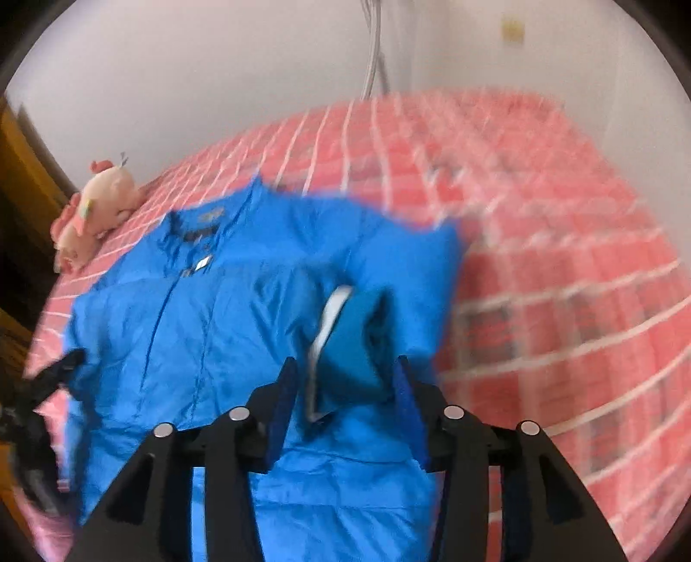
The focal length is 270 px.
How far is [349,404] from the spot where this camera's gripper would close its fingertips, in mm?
23

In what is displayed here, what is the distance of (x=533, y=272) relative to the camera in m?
0.174

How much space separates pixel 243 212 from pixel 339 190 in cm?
10.8

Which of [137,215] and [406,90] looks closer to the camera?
[137,215]

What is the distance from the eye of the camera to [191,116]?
0.737 m

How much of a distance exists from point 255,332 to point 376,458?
104 mm

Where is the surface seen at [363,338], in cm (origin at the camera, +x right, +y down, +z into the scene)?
(0.9, 2.3, 13.8)

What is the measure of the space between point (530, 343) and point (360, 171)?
0.250 m

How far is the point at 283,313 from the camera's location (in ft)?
0.526

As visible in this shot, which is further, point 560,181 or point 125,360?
point 560,181

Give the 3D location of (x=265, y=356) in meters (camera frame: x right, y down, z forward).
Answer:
(-0.047, 0.037, 0.149)

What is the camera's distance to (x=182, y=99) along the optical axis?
0.663m

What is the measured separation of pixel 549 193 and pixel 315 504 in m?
0.346

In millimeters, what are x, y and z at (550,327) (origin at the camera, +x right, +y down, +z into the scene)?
(149, 24, 149)

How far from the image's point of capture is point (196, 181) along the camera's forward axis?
415 millimetres

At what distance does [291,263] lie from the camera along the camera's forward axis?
0.198 m

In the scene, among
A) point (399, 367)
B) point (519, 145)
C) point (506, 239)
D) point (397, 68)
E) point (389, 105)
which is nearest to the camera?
point (399, 367)

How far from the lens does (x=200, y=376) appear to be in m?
0.154

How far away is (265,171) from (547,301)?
1.236 feet

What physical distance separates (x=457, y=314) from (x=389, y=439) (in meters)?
0.098

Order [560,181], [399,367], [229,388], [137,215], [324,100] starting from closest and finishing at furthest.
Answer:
[399,367] < [229,388] < [560,181] < [137,215] < [324,100]

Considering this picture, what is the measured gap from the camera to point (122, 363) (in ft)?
0.584

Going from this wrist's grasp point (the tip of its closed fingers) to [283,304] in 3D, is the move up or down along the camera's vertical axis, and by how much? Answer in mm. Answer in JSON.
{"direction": "up", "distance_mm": 30}

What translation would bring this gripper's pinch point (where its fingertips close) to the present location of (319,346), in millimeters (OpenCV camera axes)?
(-16, -7, 18)

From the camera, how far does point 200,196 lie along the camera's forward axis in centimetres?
36.9

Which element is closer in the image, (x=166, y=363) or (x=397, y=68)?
(x=166, y=363)

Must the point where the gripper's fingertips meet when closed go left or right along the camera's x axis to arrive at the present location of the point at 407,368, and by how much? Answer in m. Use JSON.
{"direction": "right", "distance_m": 0.025}
